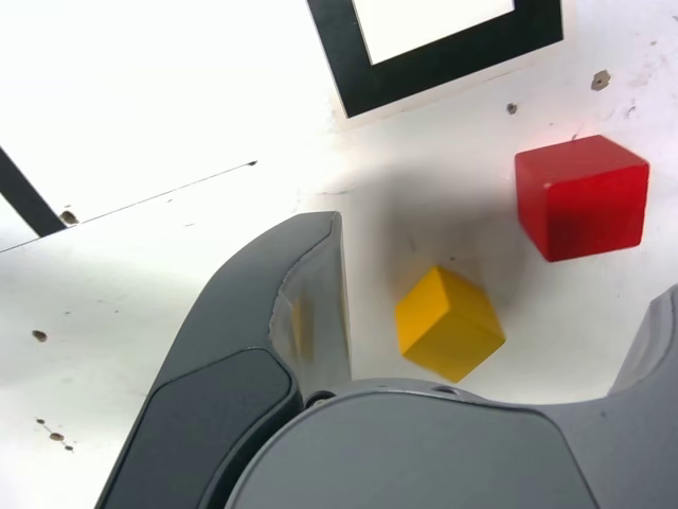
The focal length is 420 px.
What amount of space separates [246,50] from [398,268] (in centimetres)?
13.7

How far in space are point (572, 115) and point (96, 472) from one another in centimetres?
45.0

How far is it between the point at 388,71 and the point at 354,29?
2.3cm

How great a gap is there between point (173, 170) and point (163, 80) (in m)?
0.044

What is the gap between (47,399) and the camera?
0.315 metres

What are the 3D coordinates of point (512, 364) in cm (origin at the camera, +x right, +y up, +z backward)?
(11.9, -7.3, -27.7)

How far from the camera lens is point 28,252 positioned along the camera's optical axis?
242mm

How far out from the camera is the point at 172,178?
214 mm

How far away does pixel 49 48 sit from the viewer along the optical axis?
183mm

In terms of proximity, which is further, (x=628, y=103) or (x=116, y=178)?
(x=116, y=178)

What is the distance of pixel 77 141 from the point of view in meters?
0.205

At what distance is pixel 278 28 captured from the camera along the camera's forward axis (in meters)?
0.176

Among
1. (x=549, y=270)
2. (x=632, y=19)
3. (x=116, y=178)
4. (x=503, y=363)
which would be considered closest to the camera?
(x=632, y=19)

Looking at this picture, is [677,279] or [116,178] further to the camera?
[677,279]

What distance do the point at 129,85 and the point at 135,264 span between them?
10.3 centimetres

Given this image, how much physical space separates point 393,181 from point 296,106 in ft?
0.198

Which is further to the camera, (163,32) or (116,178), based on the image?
(116,178)

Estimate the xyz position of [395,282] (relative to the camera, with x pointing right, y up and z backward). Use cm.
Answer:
(3.5, -1.6, -24.4)

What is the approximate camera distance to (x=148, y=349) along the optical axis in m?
0.281

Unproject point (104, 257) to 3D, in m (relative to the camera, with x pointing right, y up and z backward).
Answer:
(-0.136, -0.001, -0.242)

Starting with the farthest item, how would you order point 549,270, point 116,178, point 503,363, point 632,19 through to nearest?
point 503,363, point 549,270, point 116,178, point 632,19

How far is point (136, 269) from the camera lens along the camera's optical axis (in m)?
0.246

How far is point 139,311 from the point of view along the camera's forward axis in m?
0.263
